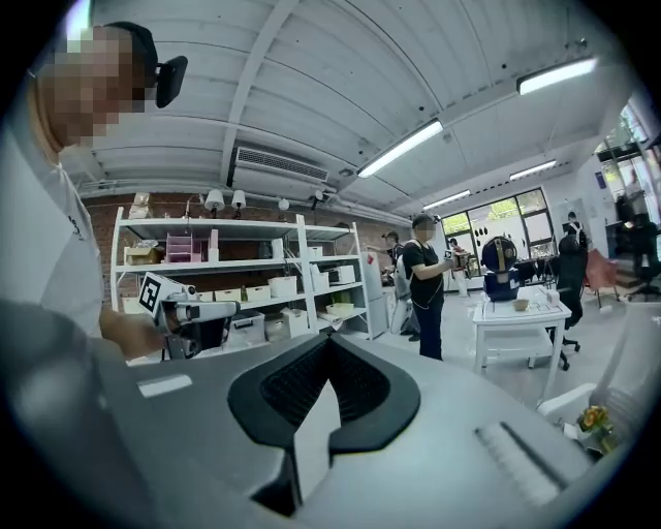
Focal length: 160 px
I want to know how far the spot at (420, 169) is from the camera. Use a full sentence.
Seen from the camera, the spot at (420, 169) lies at a depth of 8.4 feet.
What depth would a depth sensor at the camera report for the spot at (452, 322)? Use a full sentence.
The spot at (452, 322) is at a depth of 7.9 feet.
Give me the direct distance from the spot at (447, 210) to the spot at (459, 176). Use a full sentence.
Measured point to point, the spot at (447, 210) and the spot at (459, 176) are 6.6 feet apart.
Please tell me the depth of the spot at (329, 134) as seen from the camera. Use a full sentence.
From the viewpoint of this photo, the spot at (329, 134) is 5.5 feet away.
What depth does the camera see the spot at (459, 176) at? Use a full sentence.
The scene depth at the spot at (459, 176) is 8.6 feet.
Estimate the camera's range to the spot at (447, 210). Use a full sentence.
The depth of the spot at (447, 210) is 14.1 feet.
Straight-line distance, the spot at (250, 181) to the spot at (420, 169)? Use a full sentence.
A string stretched from the spot at (250, 181) to the spot at (420, 169) would measure 9.8 feet.
